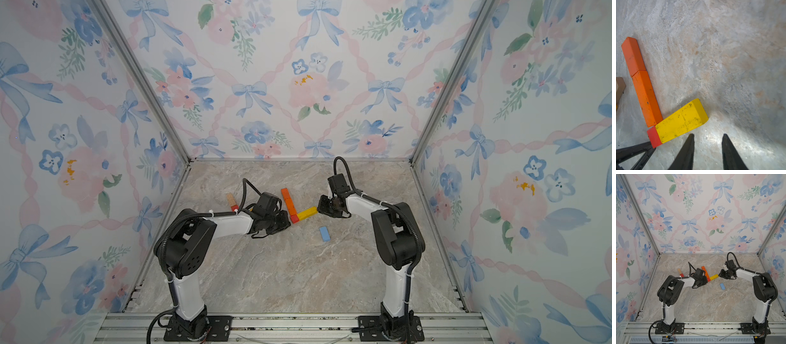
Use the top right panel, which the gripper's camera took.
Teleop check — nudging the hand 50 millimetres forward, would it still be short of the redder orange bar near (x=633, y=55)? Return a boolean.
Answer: True
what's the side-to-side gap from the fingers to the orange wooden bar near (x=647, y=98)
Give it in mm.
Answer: Left by 103 millimetres
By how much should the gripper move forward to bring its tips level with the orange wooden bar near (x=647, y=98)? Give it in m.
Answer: 0.068 metres
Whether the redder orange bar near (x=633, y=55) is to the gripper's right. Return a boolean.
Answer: False
